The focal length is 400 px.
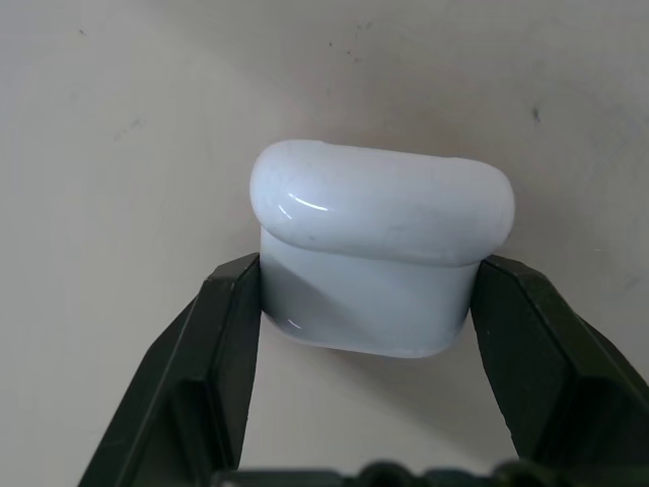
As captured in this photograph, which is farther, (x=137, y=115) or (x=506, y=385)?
(x=137, y=115)

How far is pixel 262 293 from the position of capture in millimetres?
93

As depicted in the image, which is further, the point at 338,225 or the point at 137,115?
the point at 137,115

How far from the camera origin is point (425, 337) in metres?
0.089

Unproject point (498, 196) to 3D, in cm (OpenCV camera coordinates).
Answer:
(3.3, -0.9, 7.5)

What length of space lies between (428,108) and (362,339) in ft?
0.185

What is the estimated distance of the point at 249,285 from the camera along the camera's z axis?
85 millimetres

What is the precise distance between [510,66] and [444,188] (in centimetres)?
4.0

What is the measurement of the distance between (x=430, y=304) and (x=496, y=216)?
23mm

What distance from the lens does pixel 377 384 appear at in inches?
4.07

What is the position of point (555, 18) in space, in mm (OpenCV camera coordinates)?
(51, -50, 87)

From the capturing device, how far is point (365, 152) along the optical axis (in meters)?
0.080

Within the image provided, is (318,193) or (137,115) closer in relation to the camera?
(318,193)

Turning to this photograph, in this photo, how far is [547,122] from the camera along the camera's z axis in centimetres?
9.2

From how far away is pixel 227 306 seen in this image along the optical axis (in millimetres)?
72

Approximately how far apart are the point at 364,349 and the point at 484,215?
0.040 m

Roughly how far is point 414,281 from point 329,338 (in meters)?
0.024

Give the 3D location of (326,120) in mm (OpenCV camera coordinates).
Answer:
(0, -31, 99)

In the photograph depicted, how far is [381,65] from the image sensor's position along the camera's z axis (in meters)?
0.094

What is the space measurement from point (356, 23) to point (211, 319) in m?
0.074

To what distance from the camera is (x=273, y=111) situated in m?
0.100
